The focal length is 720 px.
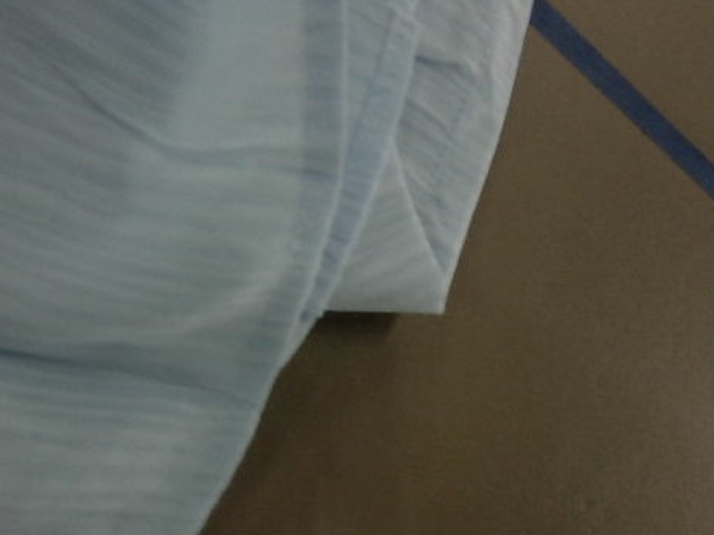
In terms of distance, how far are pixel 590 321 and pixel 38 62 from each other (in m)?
0.162

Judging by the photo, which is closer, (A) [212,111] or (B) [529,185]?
(A) [212,111]

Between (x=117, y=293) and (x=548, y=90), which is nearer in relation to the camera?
(x=117, y=293)

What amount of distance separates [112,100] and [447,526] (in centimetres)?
13.5

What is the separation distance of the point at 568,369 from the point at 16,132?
0.157m

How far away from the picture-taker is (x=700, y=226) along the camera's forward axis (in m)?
0.239

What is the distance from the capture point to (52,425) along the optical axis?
5.91 inches

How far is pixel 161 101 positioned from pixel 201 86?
0.010 meters

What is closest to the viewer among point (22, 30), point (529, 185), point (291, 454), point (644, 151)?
point (22, 30)

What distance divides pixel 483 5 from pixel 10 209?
5.08 inches

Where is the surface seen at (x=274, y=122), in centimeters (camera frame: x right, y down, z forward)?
(-2.0, -3.5, 17.2)

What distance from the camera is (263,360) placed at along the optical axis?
0.170m

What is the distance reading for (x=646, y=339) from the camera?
0.226 meters

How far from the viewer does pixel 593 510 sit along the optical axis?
215 mm

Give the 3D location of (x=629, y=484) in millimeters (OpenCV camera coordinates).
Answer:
(85, 67, 222)

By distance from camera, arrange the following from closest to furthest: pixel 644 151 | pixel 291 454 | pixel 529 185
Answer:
1. pixel 291 454
2. pixel 529 185
3. pixel 644 151

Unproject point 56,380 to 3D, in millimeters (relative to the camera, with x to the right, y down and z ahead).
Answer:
(-62, 23, 151)

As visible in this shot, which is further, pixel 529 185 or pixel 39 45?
pixel 529 185

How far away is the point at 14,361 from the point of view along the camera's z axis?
147mm

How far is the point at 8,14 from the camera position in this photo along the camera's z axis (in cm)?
14.7

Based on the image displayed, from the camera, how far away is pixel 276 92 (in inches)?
6.77

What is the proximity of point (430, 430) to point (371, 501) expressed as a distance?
24 millimetres

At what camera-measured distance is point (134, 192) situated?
0.157 m
